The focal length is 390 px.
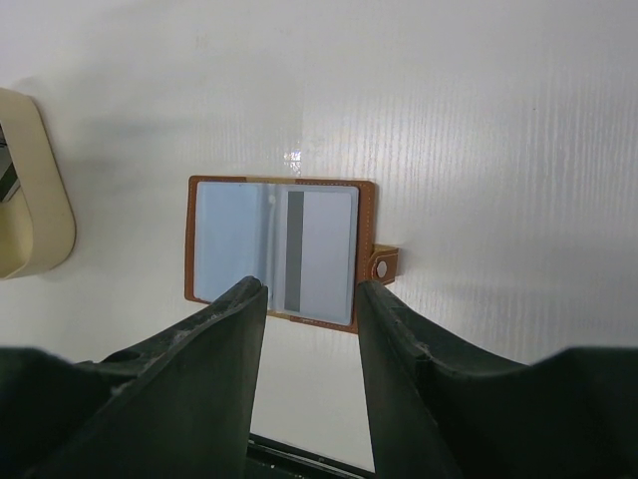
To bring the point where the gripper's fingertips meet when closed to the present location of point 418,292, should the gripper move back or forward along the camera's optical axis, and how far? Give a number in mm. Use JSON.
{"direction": "forward", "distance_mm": 106}

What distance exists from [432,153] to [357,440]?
0.675 ft

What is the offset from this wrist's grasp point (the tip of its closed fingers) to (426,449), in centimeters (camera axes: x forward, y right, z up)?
(-8.4, 2.1, -1.7)

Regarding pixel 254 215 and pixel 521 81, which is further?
pixel 254 215

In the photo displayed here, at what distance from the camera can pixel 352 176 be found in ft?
0.881

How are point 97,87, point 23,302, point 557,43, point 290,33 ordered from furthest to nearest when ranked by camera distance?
point 23,302 > point 97,87 > point 290,33 > point 557,43

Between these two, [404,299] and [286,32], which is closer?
[404,299]

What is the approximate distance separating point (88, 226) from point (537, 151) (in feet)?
1.259

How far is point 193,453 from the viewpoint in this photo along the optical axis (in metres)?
0.071

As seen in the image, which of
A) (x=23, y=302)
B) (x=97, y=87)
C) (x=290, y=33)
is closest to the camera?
(x=290, y=33)

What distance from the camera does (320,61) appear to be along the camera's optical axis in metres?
0.272

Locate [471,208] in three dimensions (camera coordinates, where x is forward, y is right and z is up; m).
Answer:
(0.239, 0.094, 0.017)

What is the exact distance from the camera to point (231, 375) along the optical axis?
9.3 centimetres

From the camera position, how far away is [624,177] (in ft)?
0.679

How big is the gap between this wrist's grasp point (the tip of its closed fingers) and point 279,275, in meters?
0.142

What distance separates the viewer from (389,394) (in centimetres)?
8.7

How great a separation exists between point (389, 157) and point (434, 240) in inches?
2.43

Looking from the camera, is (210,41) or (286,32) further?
(210,41)

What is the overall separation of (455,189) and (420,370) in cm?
19.9

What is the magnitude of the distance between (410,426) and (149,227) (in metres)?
0.326

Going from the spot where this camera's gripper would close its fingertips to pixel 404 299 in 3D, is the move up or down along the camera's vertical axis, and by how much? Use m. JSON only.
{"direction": "down", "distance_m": 0.023}

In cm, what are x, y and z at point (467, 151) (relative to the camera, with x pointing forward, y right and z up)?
(23.7, 9.2, 5.2)

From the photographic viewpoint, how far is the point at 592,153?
21.2 centimetres

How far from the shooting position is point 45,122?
15.51 inches

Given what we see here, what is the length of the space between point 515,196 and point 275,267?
0.166 meters

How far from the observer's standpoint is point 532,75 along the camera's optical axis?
22.1 cm

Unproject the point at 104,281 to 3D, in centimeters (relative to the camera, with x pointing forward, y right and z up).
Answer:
(37.4, -20.4, -4.4)
